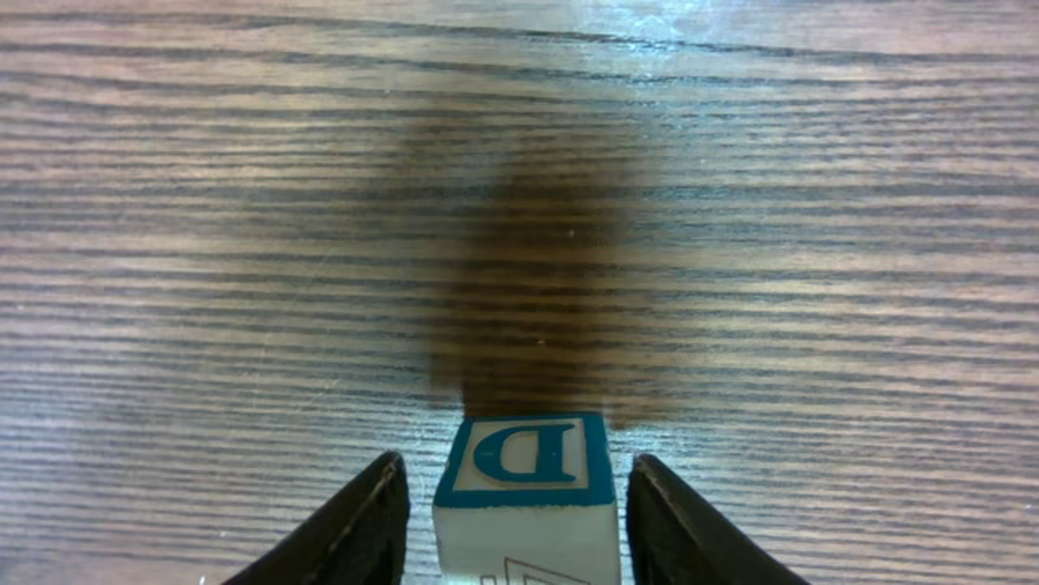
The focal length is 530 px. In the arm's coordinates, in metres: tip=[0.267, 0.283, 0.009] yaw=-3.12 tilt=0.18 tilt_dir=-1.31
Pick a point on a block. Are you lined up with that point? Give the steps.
Block: at (525, 502)
Going straight down, the gripper lands at: (513, 483)
Error right in the picture ≈ 0.002 m
Error up in the picture ≈ 0.005 m, ignoring height (the point only appears below the landing spot because of the viewpoint)
Picture right, in the arm's axes = (cos(yaw), sin(yaw)) = (cos(-3.12), sin(-3.12)) = (-1.000, -0.022)
Picture up, in the arm's axes = (-sin(yaw), cos(yaw)) = (0.022, -1.000)
Move = error right · picture right + error up · picture up = 0.002 · (-1.000, -0.022) + 0.005 · (0.022, -1.000) = (-0.002, -0.005) m
New position = tip + move = (0.267, 0.283) + (-0.002, -0.005) = (0.265, 0.278) m
Length of the move = √((-0.002)² + (-0.005)²) = 0.005 m
Lined up (within 0.02 m)? 0.005 < 0.02, so yes
